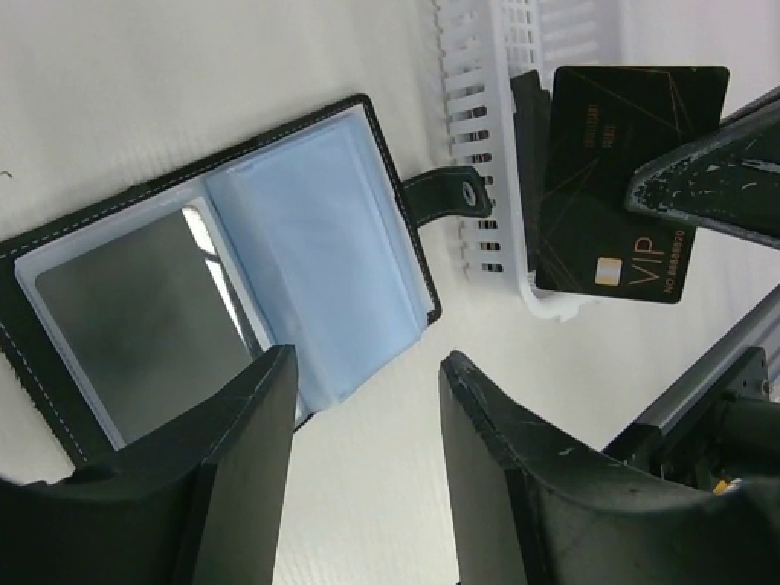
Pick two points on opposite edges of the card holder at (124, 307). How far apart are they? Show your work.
Real span ≈ 17.5 cm
Opposite edges: (21, 384), (484, 192)
Span in pixels = √((484 − 21)² + (384 − 192)²) = 501 px
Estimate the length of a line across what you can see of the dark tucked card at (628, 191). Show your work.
Real span ≈ 8.2 cm
Opposite edges: (618, 296), (642, 67)
Span in pixels = √((642 − 618)² + (296 − 67)²) = 230 px
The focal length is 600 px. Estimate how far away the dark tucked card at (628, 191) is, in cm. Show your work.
Depth = focal length × real span / span in pixels = 600 × 8.2 / 230 = 21.4 cm
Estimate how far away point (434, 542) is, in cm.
28.4
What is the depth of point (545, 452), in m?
0.084
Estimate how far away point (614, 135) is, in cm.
20.6
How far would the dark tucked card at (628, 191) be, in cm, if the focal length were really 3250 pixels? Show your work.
Depth = focal length × real span / span in pixels = 3250 × 8.2 / 230 = 115.9 cm
